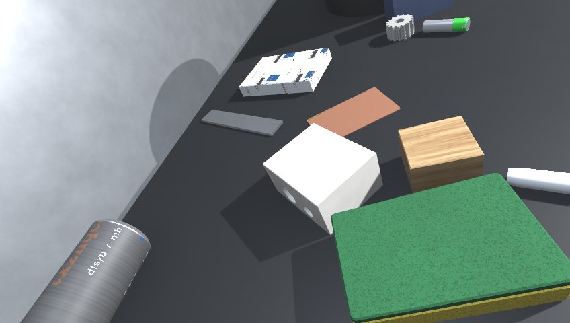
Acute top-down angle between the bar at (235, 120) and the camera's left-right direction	36°
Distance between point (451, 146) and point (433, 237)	2.8 inches
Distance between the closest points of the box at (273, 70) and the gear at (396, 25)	3.1 inches
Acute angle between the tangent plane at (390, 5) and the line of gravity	0°
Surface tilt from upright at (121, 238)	34°
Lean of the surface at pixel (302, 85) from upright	1°
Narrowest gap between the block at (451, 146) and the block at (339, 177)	0.8 inches
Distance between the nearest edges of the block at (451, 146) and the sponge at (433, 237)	0.5 inches
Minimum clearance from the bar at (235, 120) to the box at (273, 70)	1.5 inches
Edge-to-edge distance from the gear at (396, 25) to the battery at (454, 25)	0.4 inches
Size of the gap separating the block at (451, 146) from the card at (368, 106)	2.2 inches
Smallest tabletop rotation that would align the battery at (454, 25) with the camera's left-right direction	38°
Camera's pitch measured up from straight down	50°
